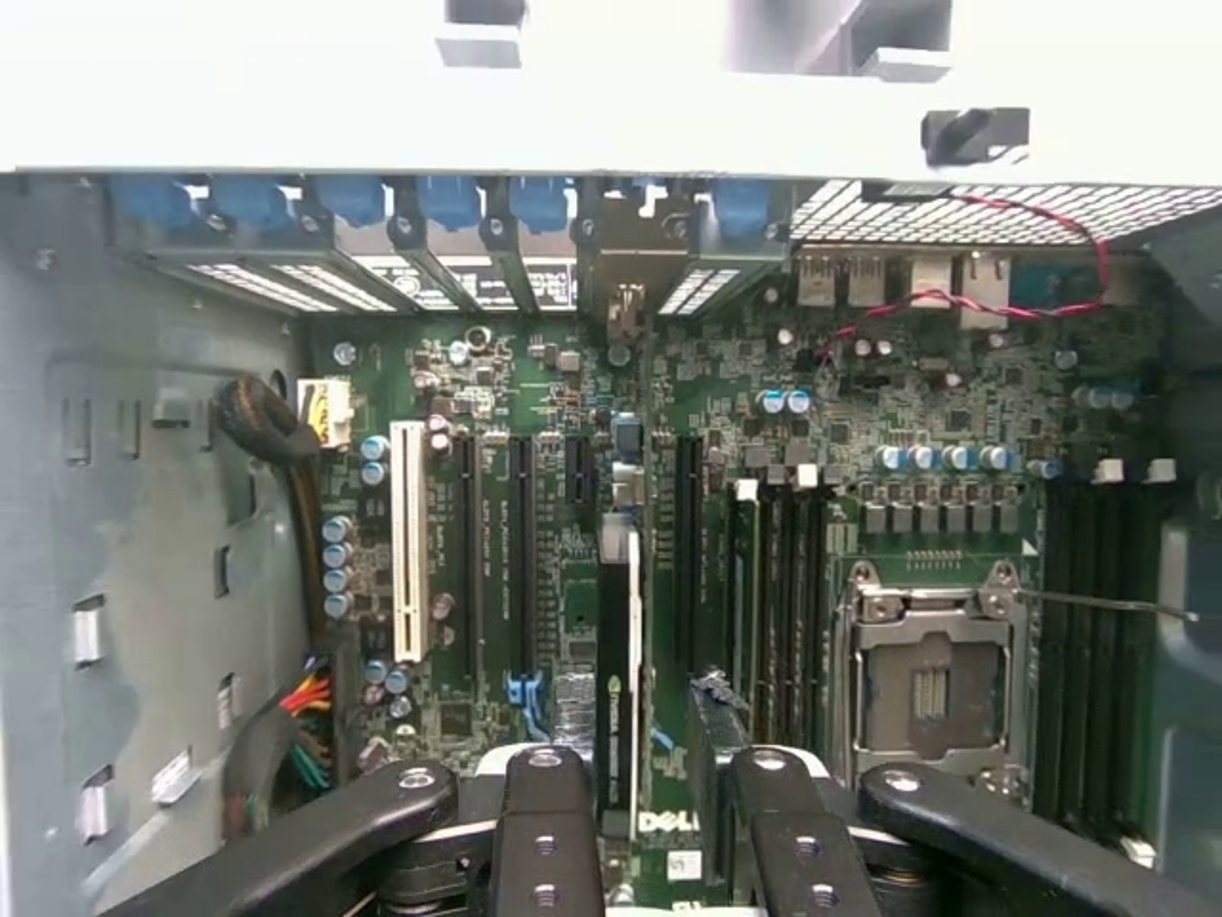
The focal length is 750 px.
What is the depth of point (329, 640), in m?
0.270
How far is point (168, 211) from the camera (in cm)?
15.8
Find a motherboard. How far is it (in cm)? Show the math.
Pixel: (774, 495)
Endpoints: (351, 633), (1044, 544)
Apparent span = sqrt((1044 - 351)^2 + (633 - 544)^2) = 699 px
Real span ≈ 26.5 cm
Distance from the camera = focal length * real span / apparent span = 750 * 26.5 / 699 = 28.4 cm
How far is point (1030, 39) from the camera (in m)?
0.295
